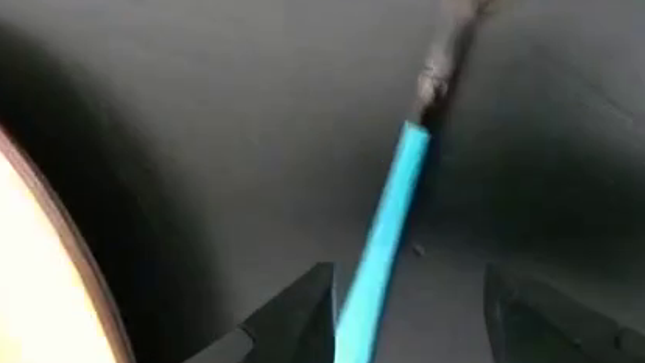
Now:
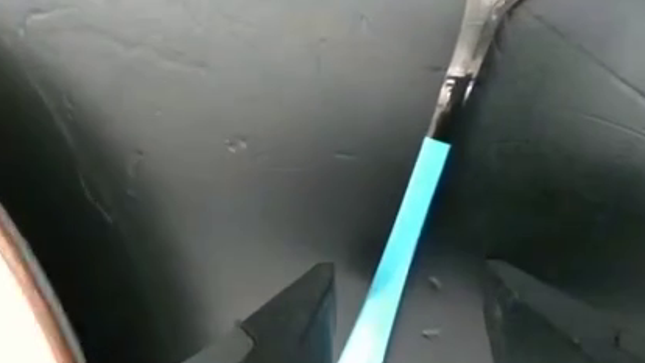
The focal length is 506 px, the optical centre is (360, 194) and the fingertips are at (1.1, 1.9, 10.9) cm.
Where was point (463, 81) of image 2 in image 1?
[440, 77]
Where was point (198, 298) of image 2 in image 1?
[222, 282]
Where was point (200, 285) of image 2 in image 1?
[222, 270]
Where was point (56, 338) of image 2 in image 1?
[112, 326]
